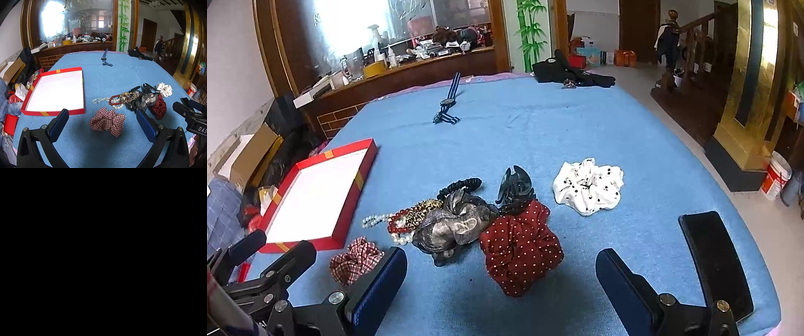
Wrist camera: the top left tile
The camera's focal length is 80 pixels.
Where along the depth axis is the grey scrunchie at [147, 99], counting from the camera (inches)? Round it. 8 in
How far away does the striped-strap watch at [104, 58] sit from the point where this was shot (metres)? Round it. 0.57 m
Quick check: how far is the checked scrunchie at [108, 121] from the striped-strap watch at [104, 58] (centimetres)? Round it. 48 cm
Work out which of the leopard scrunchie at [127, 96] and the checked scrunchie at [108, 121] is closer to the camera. the checked scrunchie
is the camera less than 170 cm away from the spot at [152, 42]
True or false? false
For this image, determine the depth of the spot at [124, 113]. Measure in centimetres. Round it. 24 cm
